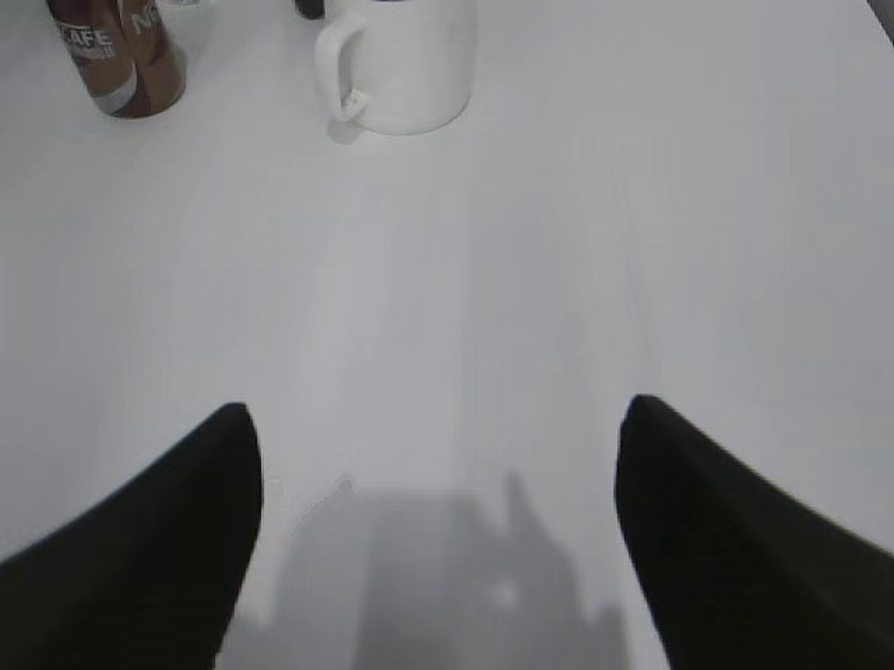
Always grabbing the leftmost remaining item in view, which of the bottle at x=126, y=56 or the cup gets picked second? The cup.
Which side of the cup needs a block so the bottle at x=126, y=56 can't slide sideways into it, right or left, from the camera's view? Left.
